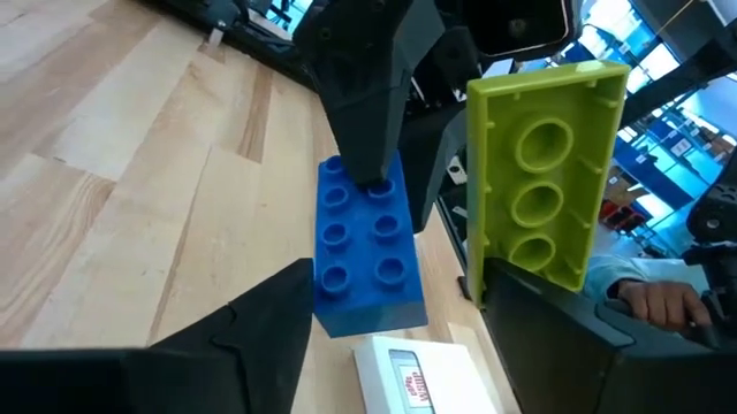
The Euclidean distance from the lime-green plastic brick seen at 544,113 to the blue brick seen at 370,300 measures seven centimetres.
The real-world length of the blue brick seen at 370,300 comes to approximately five centimetres.
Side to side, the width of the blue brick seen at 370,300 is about three centimetres.
